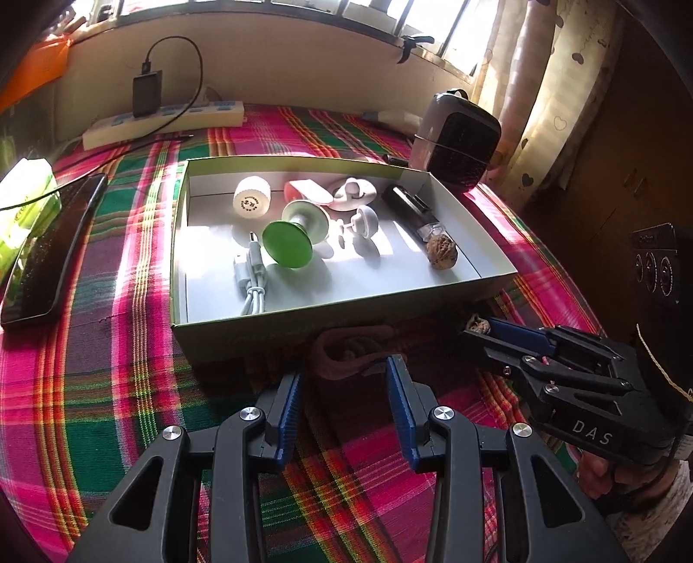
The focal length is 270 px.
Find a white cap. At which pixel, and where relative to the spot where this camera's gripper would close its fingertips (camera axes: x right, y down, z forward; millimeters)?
(252, 197), offset (-65, -102, 38)

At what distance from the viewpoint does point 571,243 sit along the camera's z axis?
29.26 inches

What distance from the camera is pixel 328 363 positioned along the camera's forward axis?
12.7 cm

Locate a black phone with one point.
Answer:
(48,251)

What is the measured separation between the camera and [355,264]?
18.8 cm

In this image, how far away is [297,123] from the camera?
366 millimetres

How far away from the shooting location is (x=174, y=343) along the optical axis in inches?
4.57

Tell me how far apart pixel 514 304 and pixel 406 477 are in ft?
0.647

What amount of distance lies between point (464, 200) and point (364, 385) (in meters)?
0.328

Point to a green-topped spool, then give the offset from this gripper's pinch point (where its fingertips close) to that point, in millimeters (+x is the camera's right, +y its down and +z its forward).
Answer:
(288, 243), offset (-33, -64, 20)

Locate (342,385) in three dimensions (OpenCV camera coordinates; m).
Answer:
(-0.002, 0.047, 0.132)

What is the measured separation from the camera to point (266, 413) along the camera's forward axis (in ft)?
0.259

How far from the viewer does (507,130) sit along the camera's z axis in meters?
0.393

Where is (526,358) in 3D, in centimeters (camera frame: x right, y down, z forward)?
(9.0, 3.2, 10.9)

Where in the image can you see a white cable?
(251, 282)

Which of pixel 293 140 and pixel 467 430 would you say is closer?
pixel 467 430

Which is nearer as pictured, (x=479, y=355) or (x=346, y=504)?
(x=346, y=504)

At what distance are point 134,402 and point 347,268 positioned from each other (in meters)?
0.154

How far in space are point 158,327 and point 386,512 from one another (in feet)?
0.491

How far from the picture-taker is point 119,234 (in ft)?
0.463
